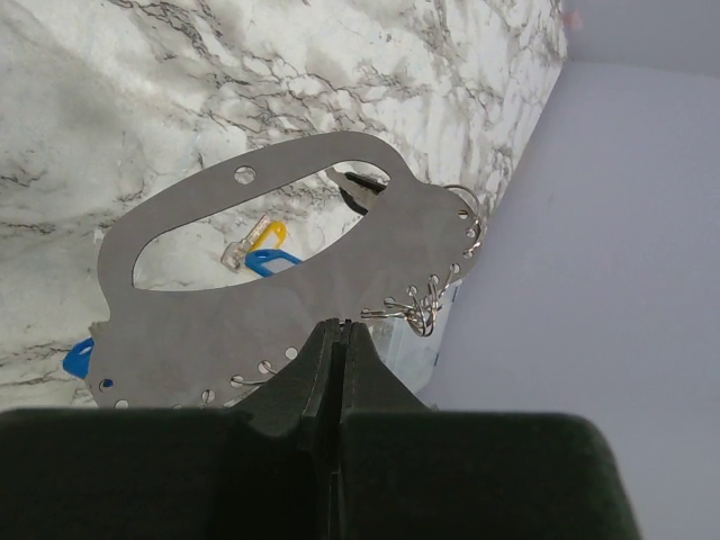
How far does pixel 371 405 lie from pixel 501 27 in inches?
23.48

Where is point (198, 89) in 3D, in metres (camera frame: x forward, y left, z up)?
(0.272, 0.103, 0.116)

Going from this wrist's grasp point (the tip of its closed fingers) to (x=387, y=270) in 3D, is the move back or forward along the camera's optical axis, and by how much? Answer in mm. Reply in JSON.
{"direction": "forward", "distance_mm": 38}

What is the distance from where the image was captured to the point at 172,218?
0.642 ft

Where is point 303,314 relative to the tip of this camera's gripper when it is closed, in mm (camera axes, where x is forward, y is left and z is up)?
(32, 18, 3)

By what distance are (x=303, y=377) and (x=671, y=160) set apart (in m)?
0.813

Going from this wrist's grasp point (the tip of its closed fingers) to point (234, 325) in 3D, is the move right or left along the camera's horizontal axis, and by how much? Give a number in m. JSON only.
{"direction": "left", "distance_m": 0.046}

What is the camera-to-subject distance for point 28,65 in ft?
0.669

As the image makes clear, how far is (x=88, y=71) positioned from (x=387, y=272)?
0.611 feet

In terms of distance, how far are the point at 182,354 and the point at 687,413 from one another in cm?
72.8

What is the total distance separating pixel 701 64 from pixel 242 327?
0.833m

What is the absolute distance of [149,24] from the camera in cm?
23.6

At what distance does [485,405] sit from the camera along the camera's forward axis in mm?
765

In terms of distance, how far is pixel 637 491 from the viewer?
64.3 cm

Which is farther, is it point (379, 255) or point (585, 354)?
point (585, 354)

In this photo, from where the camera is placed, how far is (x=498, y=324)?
30.60 inches

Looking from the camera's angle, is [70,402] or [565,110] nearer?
[70,402]

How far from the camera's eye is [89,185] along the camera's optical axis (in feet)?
0.800

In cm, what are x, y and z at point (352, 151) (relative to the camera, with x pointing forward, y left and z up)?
(20.5, 0.5, 5.8)

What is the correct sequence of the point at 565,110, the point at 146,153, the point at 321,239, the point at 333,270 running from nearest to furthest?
the point at 333,270 → the point at 146,153 → the point at 321,239 → the point at 565,110

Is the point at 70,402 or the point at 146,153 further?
the point at 70,402

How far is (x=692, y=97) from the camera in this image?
2.288 ft

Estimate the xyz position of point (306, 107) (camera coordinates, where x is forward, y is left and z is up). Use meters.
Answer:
(0.347, 0.045, 0.132)

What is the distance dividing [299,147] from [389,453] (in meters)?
0.188

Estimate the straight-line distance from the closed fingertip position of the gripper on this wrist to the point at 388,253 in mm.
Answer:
52

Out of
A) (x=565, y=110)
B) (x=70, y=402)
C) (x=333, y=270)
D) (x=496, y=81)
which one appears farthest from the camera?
(x=565, y=110)

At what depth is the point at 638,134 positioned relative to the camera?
0.725m
